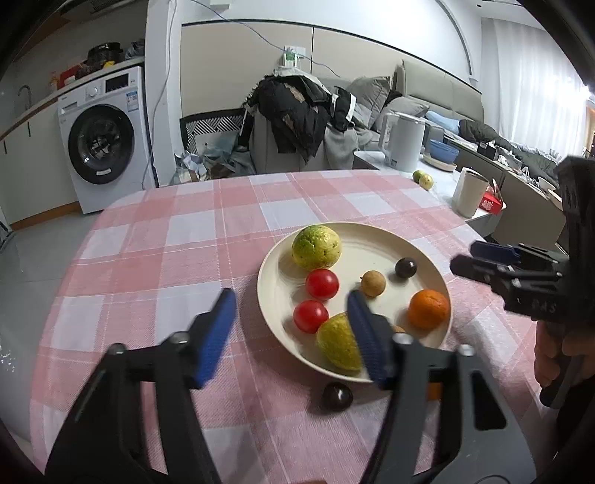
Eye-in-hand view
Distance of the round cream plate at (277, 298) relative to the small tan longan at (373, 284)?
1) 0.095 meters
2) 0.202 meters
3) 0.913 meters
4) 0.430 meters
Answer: 1)
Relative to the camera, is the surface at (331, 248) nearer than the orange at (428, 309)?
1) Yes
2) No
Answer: 2)
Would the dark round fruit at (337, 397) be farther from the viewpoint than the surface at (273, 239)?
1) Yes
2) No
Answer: 2)
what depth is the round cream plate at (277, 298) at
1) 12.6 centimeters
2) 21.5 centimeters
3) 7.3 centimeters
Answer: 2)
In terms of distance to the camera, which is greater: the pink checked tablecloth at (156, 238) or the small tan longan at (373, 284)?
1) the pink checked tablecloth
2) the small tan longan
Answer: 1)
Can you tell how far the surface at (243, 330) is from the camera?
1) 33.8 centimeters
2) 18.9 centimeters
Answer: 2)
